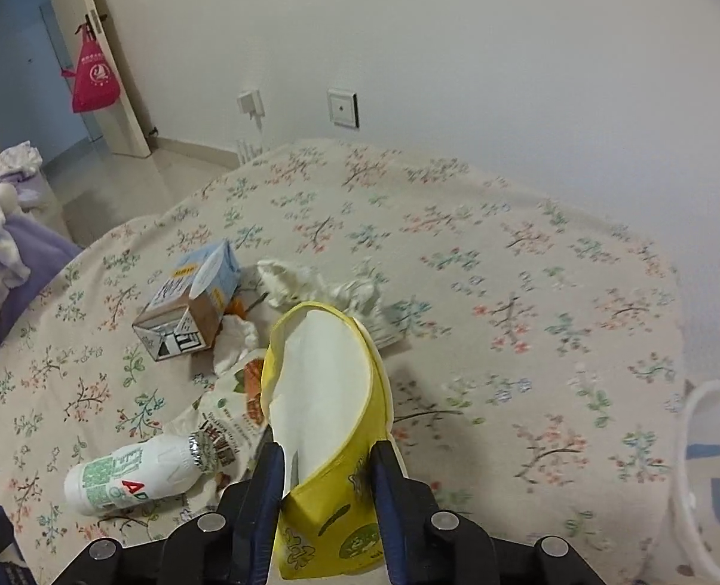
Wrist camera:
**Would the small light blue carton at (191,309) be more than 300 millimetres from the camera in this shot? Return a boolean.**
false

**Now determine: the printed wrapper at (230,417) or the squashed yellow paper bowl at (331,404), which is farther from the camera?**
the printed wrapper

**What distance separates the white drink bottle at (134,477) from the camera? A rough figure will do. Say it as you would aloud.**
one hundred fifty-seven millimetres

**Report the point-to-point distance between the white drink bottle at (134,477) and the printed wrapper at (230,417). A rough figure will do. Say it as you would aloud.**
seventy-two millimetres

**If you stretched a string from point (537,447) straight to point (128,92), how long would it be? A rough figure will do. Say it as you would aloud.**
two thousand five hundred sixteen millimetres

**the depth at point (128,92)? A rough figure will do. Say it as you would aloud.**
one thousand six hundred ninety-seven millimetres

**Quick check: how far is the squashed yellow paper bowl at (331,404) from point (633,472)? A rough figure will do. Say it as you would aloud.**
two hundred seven millimetres

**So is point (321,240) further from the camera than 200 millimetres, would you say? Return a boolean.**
true

